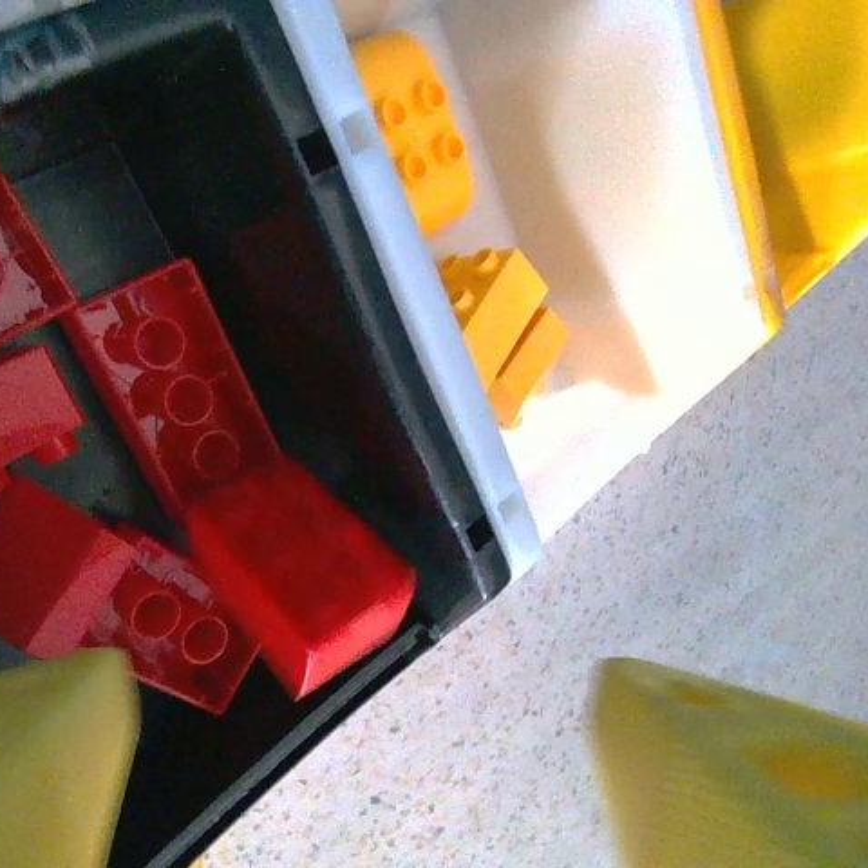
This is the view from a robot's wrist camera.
Operator: Which one, the small orange-yellow plastic brick at pixel (395, 64) or the small red plastic toy brick at pixel (310, 583), is closer to the gripper's fingertips?
Robot: the small red plastic toy brick
Operator: left or right: which way does the yellow brick at pixel (496, 288) go to reach the small red plastic toy brick at pixel (310, 583)?
Robot: left
Operator: Say whether the yellow brick at pixel (496, 288) appears up or down from the small red plastic toy brick at pixel (310, 583) in the image.
Robot: up
